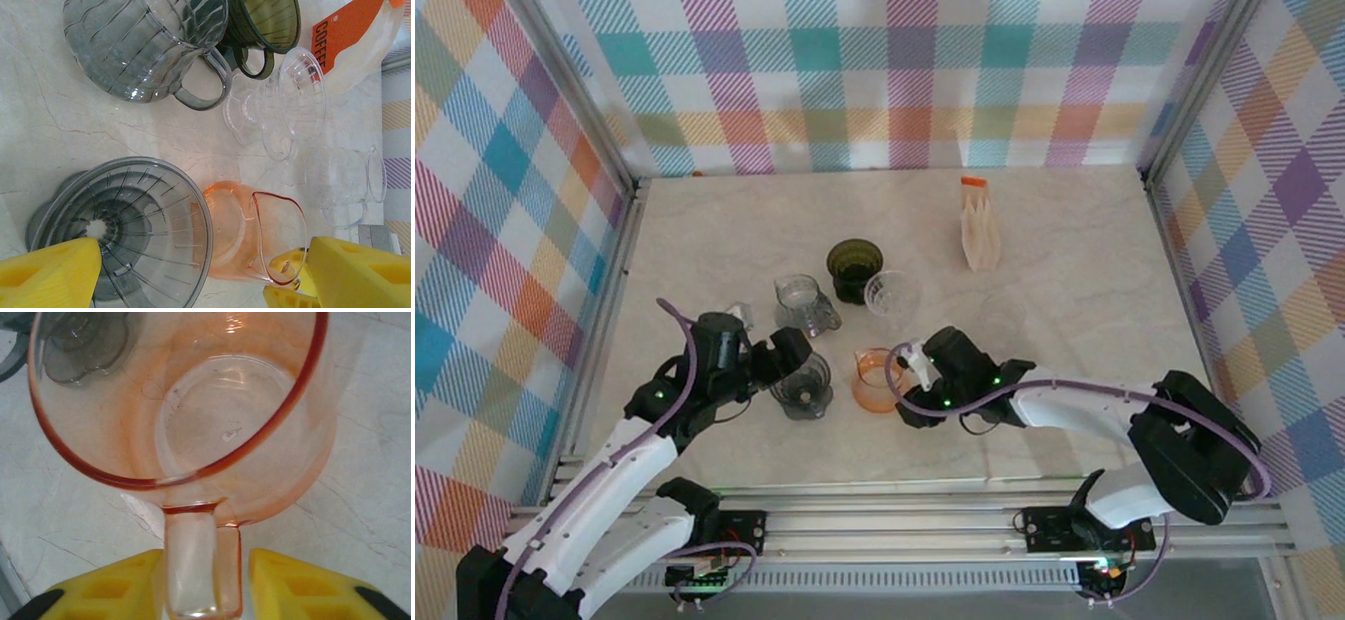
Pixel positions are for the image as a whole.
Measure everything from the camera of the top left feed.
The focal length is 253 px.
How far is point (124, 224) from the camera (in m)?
0.203
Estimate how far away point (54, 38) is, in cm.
19.3
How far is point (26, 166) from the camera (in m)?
0.176
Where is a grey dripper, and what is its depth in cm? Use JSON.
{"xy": [123, 225], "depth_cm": 20.3}
